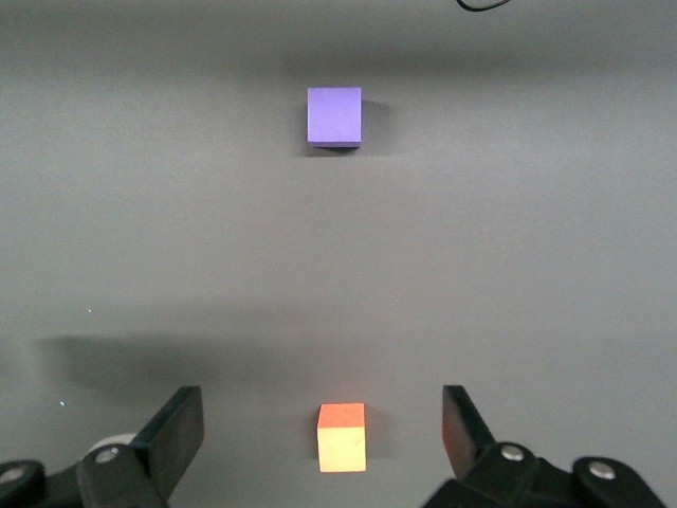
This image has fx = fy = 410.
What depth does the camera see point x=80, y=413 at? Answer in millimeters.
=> 593
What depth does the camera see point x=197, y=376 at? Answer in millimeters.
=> 577
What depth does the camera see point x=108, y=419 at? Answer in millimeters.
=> 593
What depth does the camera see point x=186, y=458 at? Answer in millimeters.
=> 136
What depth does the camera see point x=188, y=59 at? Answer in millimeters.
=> 514
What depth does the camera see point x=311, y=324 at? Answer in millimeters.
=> 558
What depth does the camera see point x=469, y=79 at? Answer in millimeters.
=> 505
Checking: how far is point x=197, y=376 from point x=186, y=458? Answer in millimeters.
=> 477
